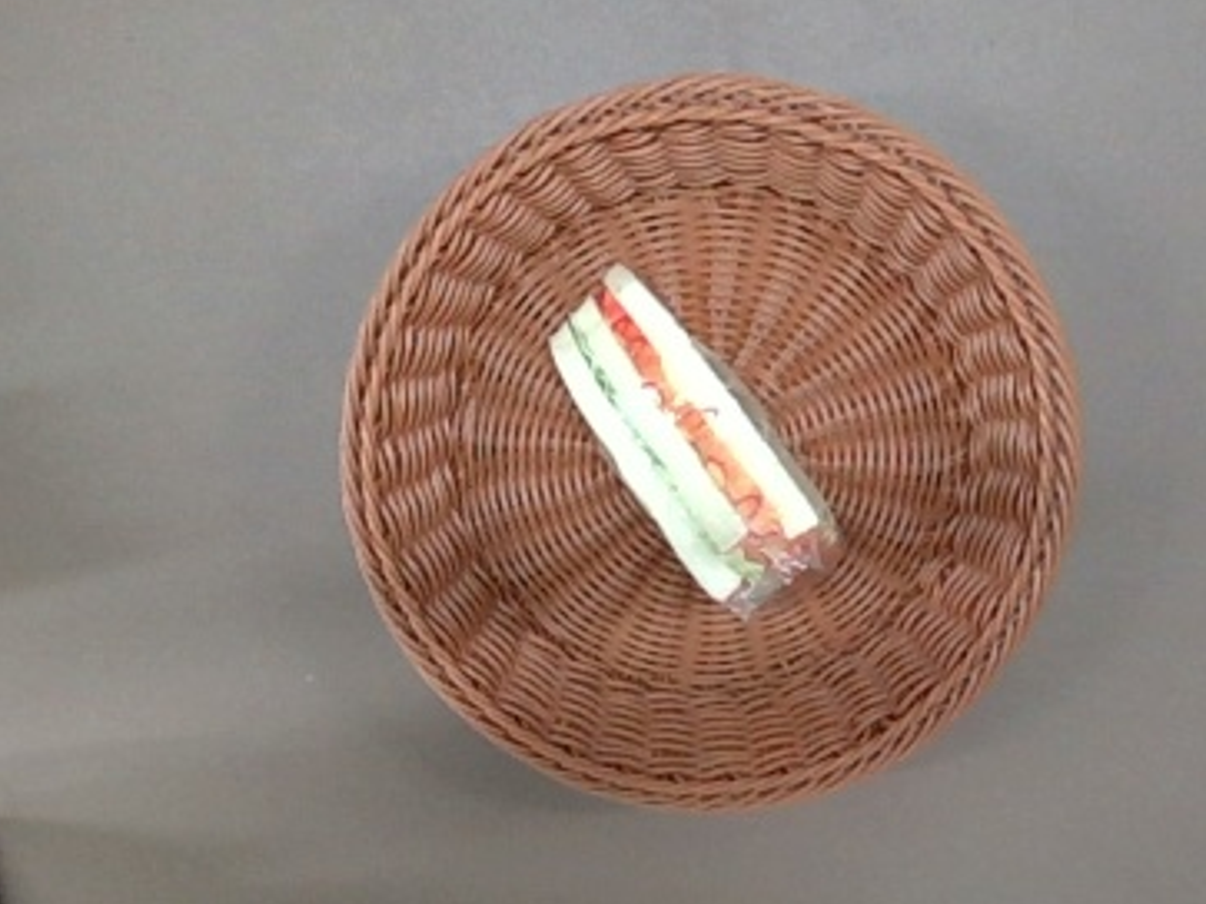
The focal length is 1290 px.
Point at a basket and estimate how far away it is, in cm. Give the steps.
Position in the image: (808, 240)
Endpoints: (373, 303), (1047, 584)
Size in the image = √((1047 − 373)² + (584 − 303)²) = 730 px
Physical size ≈ 28.9 cm
Depth = focal length × physical size / size in the image = 1290 × 28.9 / 730 = 51.1 cm
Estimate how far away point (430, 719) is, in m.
0.595
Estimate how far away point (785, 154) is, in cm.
50.0
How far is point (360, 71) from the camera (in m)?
0.530
